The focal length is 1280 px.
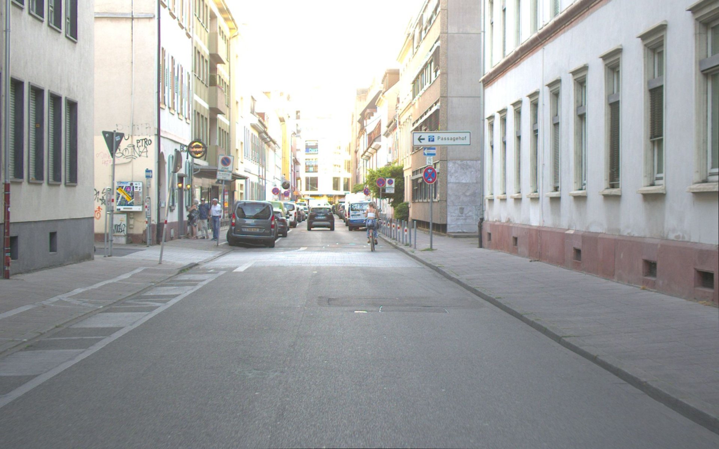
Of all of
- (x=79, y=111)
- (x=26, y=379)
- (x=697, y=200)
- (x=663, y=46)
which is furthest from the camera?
(x=79, y=111)

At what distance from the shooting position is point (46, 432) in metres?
8.71

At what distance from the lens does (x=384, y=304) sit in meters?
20.9

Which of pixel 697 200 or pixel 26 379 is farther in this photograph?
pixel 697 200

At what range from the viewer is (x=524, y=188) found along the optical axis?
37.6m

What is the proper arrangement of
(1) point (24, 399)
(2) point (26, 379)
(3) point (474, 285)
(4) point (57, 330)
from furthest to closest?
(3) point (474, 285) → (4) point (57, 330) → (2) point (26, 379) → (1) point (24, 399)

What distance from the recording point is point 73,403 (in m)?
10.2

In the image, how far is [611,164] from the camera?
25.4 metres

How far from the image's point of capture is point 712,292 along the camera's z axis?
1846cm

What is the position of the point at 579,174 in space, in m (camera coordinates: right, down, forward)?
(5.01, -1.03, 28.96)

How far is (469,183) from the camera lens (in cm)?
6195

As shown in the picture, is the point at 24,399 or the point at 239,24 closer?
the point at 24,399

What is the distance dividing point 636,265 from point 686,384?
40.0 ft

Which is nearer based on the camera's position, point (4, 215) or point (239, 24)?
point (4, 215)

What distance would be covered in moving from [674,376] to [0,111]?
15.9 meters

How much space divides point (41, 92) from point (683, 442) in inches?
791

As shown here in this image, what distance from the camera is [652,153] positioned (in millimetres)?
22033

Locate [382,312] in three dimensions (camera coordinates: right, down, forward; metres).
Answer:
(0.38, 1.38, 19.21)

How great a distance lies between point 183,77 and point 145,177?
262 inches

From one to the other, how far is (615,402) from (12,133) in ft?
53.9

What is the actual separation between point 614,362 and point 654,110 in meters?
10.1

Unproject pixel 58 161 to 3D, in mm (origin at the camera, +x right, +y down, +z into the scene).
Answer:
(-6529, -1285, 28082)

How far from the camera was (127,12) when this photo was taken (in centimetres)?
4543
